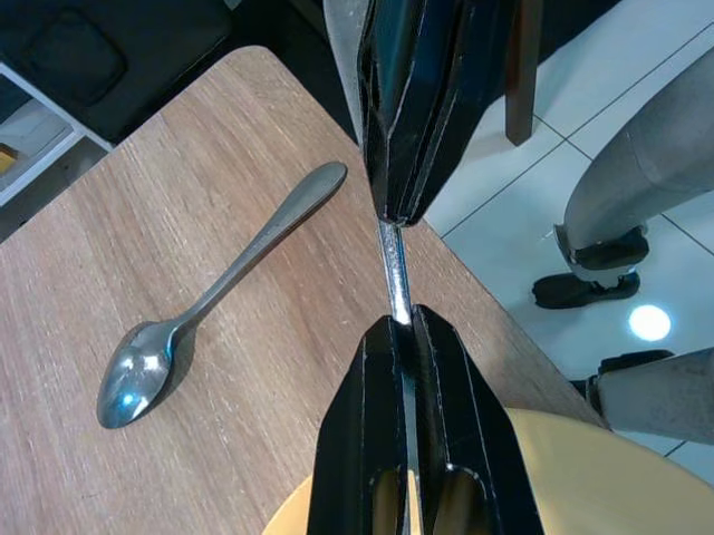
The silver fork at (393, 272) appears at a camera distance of 10.8 cm.
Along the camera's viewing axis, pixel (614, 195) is 46.0 cm out.
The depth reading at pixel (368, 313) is 21.0 cm.
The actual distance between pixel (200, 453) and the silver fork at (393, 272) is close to 16.1 cm.
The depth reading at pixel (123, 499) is 21.7 cm.
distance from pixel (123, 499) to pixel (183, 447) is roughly 3.9 cm
